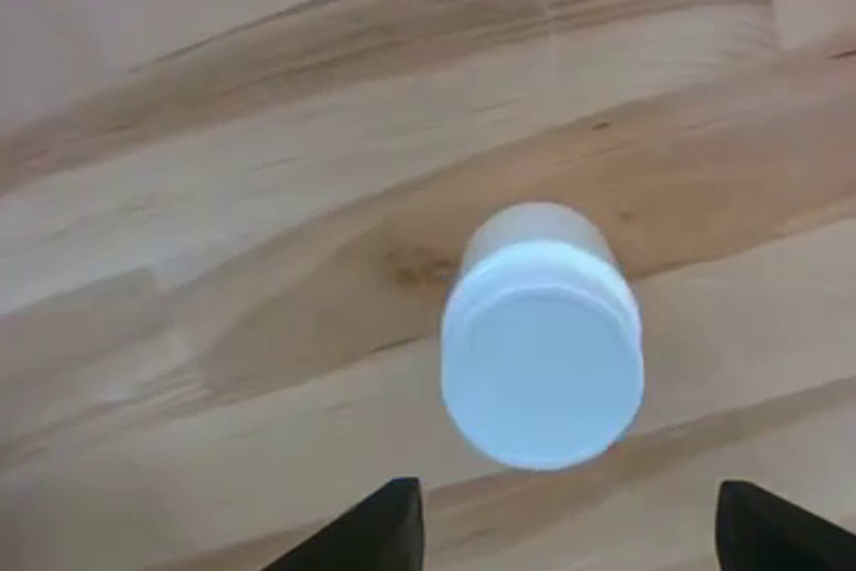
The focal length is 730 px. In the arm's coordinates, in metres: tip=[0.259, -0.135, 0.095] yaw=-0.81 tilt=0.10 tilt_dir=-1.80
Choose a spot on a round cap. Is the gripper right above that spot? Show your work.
Round cap: at (541, 357)
Going straight down, the gripper lands at: (556, 436)
Gap right in the picture ≈ -0.003 m
Gap up in the picture ≈ 0.015 m
Picture right, in the arm's axes = (cos(yaw), sin(yaw)) = (cos(-0.81), sin(-0.81)) = (0.689, -0.724)
Picture up, in the arm's axes = (-sin(yaw), cos(yaw)) = (0.724, 0.689)
Move = gap right · picture right + gap up · picture up = -0.003 · (0.689, -0.724) + 0.015 · (0.724, 0.689) = (0.009, 0.013) m
Goal = tip + move = (0.259, -0.135) + (0.009, 0.013) = (0.268, -0.122) m
Length of the move = √(0.009² + 0.013²) = 0.016 m
Lined up (within 0.02 m)? 0.016 < 0.02, so yes
